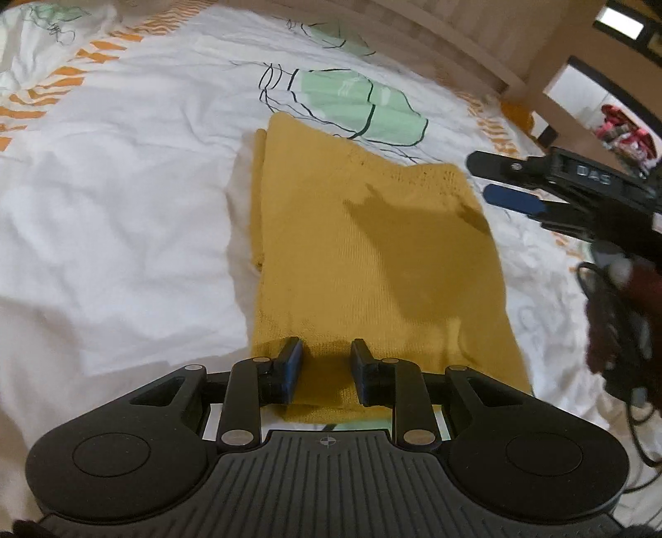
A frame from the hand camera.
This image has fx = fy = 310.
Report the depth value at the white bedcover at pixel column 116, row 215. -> 14.7 centimeters
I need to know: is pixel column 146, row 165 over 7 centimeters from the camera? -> yes
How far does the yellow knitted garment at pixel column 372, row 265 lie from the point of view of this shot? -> 17.6 centimeters
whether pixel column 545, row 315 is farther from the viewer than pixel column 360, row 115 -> no
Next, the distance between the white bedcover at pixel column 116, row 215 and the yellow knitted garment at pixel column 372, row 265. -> 15.5 centimeters
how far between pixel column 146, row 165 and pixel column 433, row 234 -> 20.9 centimeters
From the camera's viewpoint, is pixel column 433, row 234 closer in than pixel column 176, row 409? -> no
